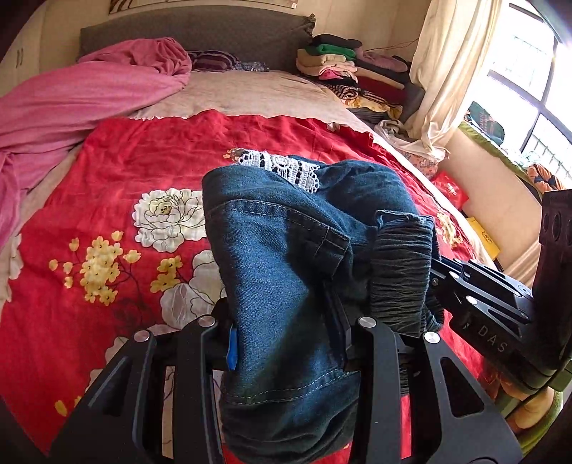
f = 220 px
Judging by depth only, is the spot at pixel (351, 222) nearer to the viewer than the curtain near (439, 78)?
Yep.
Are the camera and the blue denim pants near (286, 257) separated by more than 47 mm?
Yep.
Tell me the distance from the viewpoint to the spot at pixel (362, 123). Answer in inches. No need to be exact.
32 in.
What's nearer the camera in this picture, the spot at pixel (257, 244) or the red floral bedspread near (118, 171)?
The spot at pixel (257, 244).
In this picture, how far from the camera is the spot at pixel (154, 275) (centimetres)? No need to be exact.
20 cm.
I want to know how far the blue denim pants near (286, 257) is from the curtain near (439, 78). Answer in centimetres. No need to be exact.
185 cm.
